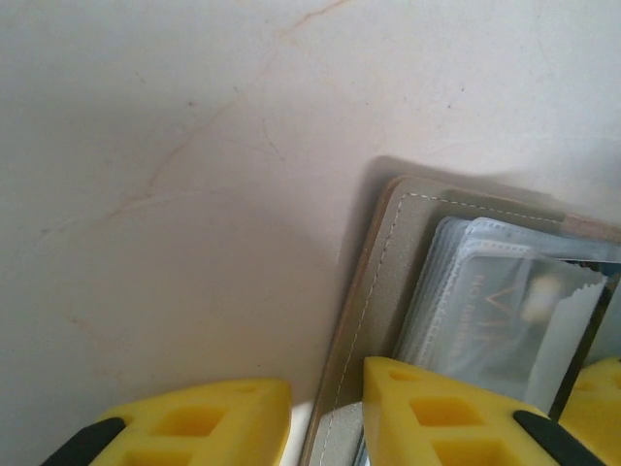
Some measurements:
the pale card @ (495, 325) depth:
103 mm.
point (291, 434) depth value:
94 mm.
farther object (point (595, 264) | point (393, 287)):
Point (595, 264).
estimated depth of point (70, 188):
62 mm.
